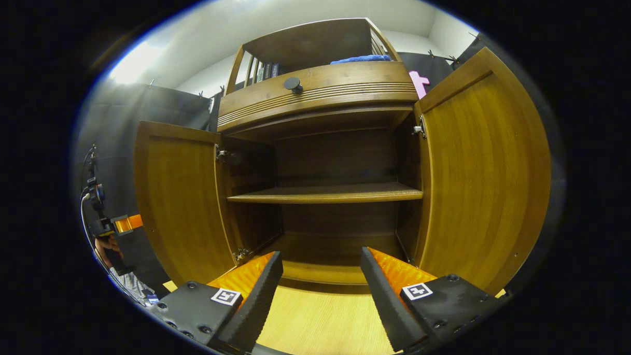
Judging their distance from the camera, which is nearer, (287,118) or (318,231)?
(287,118)

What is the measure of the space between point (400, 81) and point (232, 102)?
19.43 inches

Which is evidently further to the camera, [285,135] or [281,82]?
[285,135]

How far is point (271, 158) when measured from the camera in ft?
2.534

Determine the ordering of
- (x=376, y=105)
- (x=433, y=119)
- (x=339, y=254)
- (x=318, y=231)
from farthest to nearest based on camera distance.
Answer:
(x=318, y=231) → (x=339, y=254) → (x=376, y=105) → (x=433, y=119)

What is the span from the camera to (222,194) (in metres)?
0.468

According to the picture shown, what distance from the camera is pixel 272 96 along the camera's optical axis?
399mm

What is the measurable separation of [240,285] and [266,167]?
68.2 centimetres

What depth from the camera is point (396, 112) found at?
0.346 m

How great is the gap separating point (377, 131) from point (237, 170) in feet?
1.961

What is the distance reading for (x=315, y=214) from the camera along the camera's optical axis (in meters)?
0.797

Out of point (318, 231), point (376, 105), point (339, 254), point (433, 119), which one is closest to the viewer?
point (433, 119)

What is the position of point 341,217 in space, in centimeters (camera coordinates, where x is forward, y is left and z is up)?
(76.3, -12.4, -21.5)

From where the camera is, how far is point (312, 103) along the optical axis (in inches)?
14.28

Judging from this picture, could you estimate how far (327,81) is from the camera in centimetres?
35.5

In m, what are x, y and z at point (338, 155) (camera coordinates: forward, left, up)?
(0.734, -0.102, 0.111)

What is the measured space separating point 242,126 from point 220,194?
24.9 cm

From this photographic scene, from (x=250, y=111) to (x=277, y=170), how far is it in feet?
1.411

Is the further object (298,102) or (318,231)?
(318,231)

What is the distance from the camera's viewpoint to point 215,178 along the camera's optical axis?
1.476ft

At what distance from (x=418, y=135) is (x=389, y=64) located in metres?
0.232

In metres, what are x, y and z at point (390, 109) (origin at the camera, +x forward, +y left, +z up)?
(0.327, -0.173, 0.179)

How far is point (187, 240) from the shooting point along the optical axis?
322 mm
